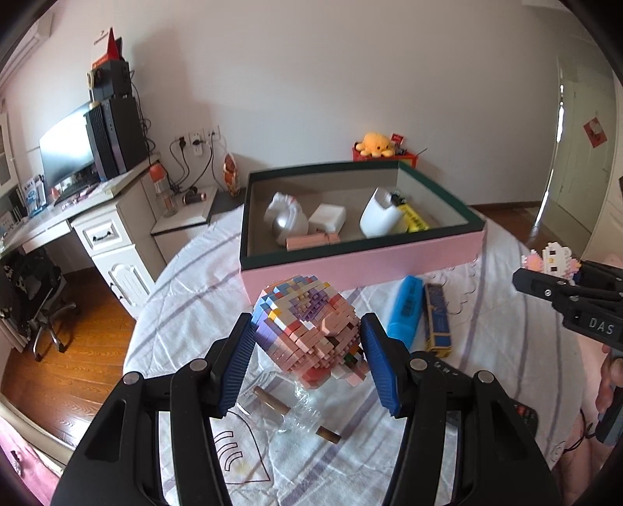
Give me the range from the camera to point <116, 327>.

104.0 centimeters

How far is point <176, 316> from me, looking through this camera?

22.2 centimeters

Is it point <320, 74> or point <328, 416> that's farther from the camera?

Point <320, 74>

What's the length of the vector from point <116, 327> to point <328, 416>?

147.6 centimeters

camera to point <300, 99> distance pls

108.3 centimeters

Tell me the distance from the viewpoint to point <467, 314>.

20.0 centimeters

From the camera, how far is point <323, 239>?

23.4 centimeters

